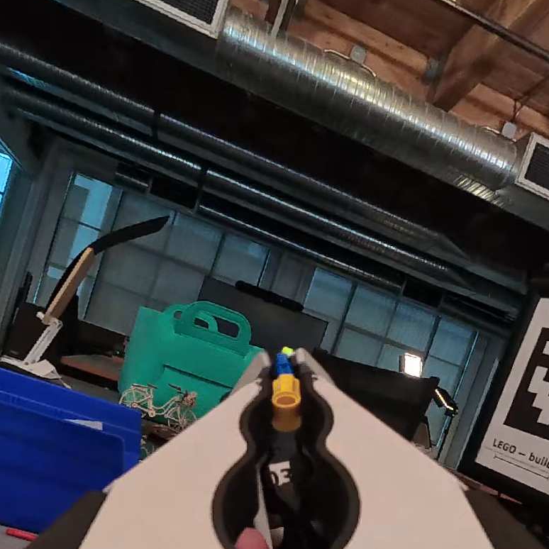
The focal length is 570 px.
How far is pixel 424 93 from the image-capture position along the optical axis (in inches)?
184.99

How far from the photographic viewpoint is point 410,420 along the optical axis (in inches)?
50.69

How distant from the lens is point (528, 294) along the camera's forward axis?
2.851 ft

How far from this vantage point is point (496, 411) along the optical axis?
2.688 feet

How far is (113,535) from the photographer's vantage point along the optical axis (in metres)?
0.08
